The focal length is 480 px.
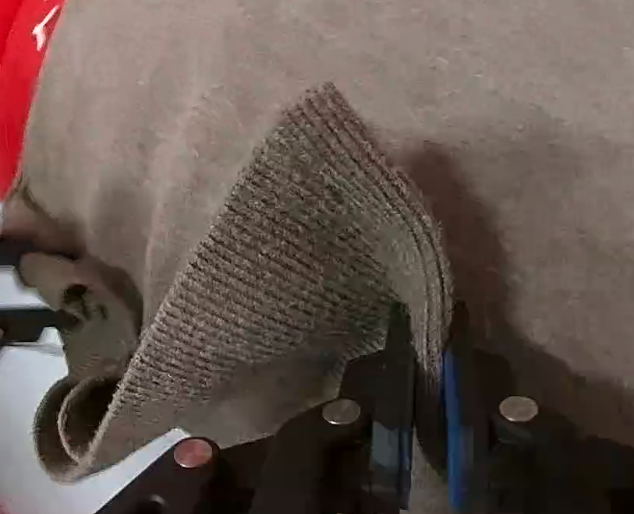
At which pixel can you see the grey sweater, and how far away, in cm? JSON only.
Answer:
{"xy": [514, 40], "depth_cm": 12.2}

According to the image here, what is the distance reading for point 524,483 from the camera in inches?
2.69

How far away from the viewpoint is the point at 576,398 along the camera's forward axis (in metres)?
0.12

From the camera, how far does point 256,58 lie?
0.17 meters

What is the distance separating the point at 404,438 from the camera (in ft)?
0.26

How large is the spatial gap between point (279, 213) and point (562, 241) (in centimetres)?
7.6

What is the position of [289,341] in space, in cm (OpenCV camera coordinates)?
(-0.8, 2.4, 13.3)

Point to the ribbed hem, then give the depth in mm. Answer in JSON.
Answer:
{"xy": [296, 257], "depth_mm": 118}

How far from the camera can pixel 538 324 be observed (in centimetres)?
12.4

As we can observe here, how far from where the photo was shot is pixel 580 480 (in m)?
0.06

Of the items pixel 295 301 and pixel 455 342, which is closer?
pixel 455 342

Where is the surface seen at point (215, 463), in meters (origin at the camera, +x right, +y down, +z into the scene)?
(-0.019, 0.035, 0.076)

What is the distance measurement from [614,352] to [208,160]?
152 millimetres

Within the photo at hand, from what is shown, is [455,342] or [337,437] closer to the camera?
[337,437]

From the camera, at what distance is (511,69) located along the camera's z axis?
123mm

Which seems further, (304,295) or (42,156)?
(42,156)

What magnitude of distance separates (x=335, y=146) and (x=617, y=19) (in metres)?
0.09

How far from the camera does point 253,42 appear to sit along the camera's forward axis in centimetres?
16.9

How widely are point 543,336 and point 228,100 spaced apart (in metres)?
0.14
